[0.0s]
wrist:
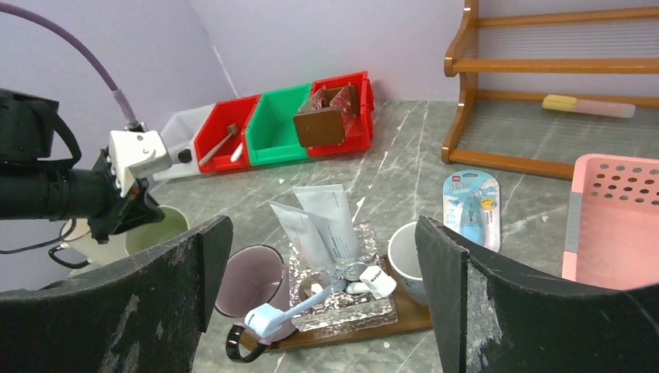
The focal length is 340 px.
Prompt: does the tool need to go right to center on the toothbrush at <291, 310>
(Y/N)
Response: N.

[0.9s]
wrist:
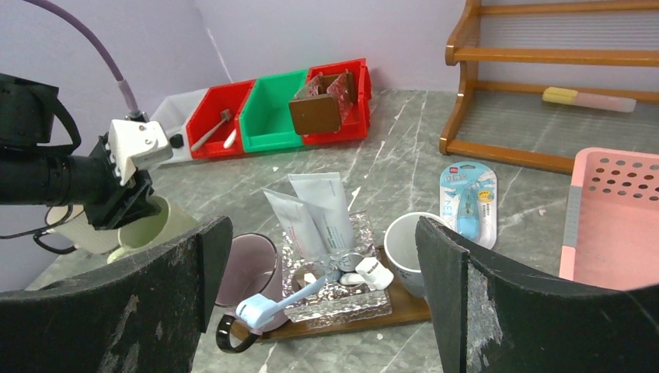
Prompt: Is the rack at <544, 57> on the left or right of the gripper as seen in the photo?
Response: Right.

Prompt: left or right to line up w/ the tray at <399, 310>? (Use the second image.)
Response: Right.

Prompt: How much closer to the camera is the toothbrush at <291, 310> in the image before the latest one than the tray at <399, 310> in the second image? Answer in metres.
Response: 0.079 meters.

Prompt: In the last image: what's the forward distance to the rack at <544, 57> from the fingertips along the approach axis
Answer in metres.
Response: Roughly 0.296 meters.

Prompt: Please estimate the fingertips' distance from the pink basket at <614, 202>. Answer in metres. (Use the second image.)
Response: Roughly 0.445 meters.

